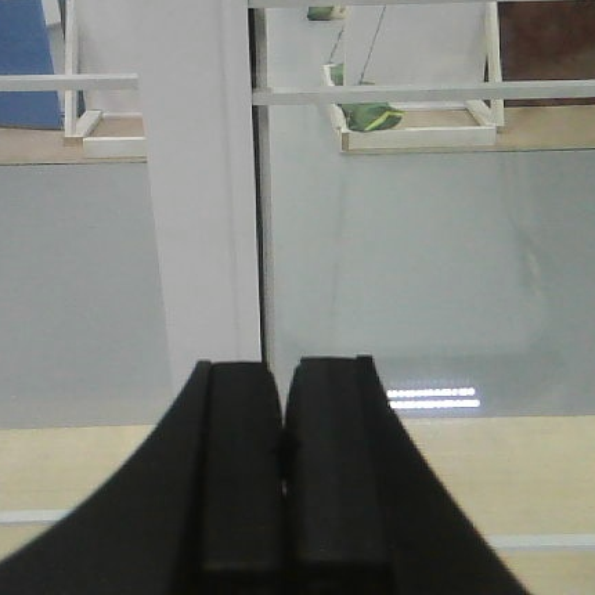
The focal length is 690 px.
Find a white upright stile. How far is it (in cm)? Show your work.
Pixel: (202, 139)
Opposite edges: (147, 159), (252, 155)
Size in pixels = √((252 - 147)² + (159 - 155)²) = 105 px
Real size ≈ 8.0 cm
Distance = focal length · real size / size in pixels = 690 · 8.0 / 105 = 52.6 cm
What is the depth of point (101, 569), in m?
0.068
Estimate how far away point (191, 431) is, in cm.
9.5
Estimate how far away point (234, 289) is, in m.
0.569
